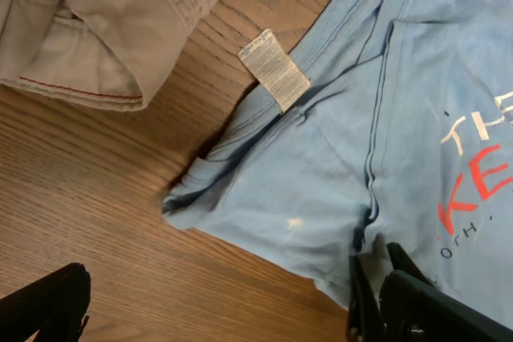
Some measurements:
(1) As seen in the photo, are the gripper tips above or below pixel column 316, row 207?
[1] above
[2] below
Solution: 2
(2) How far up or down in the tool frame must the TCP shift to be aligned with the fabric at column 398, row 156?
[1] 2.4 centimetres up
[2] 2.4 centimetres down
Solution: 2
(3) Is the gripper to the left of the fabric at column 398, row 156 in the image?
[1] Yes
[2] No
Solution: 1
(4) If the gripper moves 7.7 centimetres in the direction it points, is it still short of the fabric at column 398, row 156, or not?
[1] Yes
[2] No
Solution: 1
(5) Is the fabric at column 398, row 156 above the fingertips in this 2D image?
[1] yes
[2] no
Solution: 1
